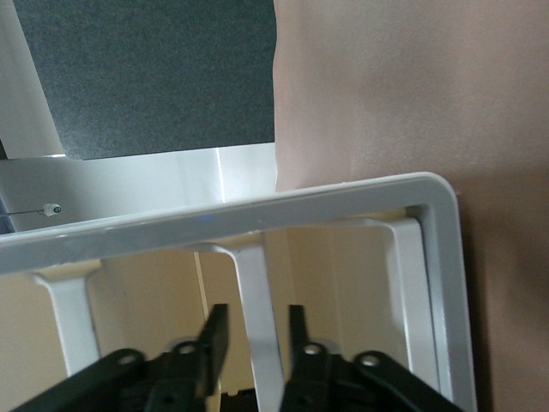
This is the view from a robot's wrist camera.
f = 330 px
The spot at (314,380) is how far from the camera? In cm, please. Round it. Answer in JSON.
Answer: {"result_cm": 9}
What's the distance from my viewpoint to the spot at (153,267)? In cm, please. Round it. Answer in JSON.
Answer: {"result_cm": 23}
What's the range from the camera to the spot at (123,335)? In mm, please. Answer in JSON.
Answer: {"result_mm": 158}
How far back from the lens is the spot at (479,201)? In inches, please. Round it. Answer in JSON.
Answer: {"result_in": 5}
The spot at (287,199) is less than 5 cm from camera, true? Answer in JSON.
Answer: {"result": false}
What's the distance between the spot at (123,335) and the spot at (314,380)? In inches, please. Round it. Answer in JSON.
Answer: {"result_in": 4}
